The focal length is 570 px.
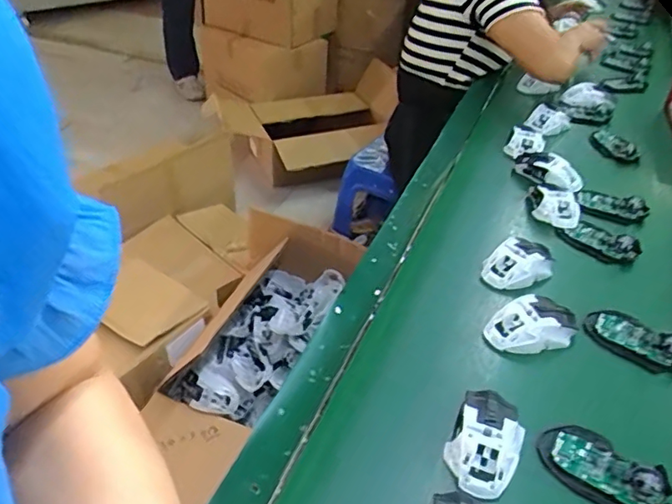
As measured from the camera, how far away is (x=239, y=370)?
1033 millimetres

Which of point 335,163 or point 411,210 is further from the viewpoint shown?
point 335,163

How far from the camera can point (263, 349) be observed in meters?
1.034

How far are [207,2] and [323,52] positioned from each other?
53.4cm

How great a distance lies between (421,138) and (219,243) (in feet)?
2.043

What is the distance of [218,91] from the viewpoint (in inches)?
95.51

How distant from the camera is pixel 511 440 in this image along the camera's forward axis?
55.0cm

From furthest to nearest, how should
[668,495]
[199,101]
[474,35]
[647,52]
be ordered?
1. [199,101]
2. [647,52]
3. [474,35]
4. [668,495]

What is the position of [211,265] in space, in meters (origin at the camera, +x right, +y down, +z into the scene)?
(-0.340, 0.038, 1.545)

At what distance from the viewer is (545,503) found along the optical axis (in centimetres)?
52.8

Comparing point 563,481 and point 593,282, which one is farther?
point 593,282

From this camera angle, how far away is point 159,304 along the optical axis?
1214 millimetres

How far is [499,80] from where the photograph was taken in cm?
128.2

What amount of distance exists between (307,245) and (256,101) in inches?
50.85

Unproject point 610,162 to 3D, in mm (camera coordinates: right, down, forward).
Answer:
(504, -165, 1063)

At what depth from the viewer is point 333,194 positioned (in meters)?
2.101

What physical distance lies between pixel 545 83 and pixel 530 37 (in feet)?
0.320

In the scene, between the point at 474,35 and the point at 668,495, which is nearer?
the point at 668,495

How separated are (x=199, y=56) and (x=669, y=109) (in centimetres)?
190.8

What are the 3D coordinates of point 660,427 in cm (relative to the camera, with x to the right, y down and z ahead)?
(35.5, 19.2, 63.4)

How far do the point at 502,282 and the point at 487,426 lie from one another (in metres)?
0.251

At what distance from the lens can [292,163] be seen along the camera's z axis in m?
2.090

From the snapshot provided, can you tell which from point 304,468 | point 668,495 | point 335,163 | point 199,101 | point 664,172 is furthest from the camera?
point 199,101
